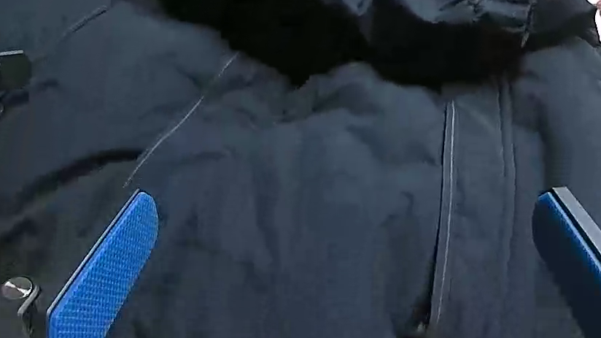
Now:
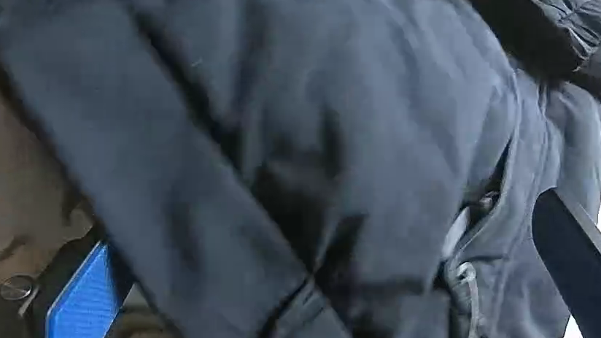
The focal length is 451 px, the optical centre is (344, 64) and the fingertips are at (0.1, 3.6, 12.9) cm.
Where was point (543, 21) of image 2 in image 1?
[454, 33]
